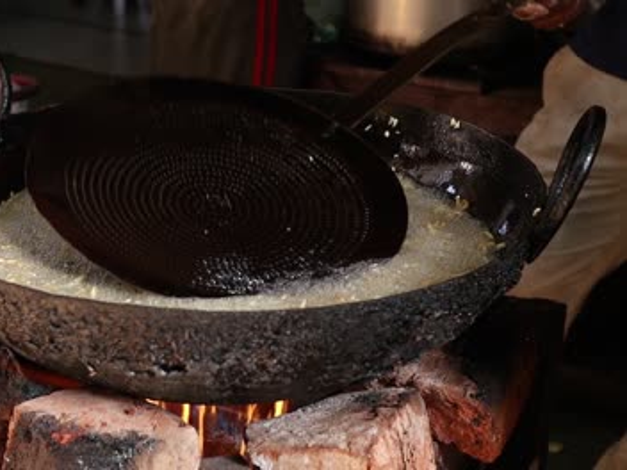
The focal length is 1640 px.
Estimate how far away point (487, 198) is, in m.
1.73
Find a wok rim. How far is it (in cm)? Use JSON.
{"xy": [487, 267], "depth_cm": 144.0}
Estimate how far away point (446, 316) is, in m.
1.44
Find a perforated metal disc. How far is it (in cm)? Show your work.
Pixel: (209, 186)
Edges: (27, 164), (405, 214)
Size in the image = √((405 - 27)² + (214 - 164)²) = 381 px
Physical size ≈ 37.3 cm
Depth = focal length × physical size / size in the image = 1640 × 37.3 / 381 = 160.6 cm
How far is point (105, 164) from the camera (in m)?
1.59
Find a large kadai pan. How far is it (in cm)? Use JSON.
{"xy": [268, 332], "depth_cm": 137.1}
